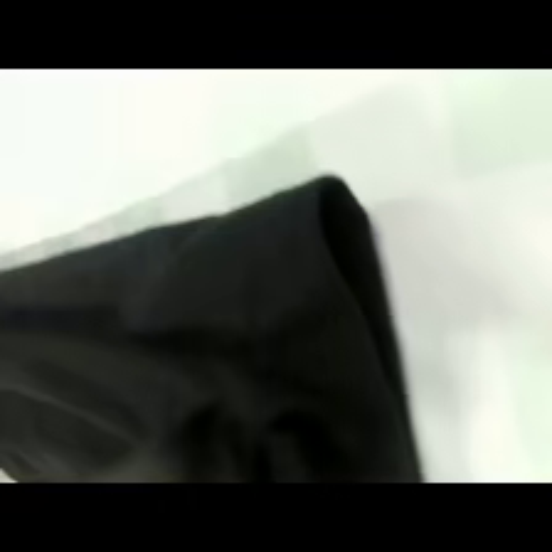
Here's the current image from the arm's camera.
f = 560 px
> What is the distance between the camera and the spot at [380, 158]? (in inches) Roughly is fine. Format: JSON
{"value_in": 6}
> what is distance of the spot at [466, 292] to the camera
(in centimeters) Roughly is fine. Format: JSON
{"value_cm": 15}
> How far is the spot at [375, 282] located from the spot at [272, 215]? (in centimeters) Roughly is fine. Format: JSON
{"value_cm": 4}
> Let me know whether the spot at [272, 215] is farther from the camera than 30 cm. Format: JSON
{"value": false}
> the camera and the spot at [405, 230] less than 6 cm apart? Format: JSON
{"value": false}
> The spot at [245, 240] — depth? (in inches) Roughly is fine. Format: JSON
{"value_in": 7}
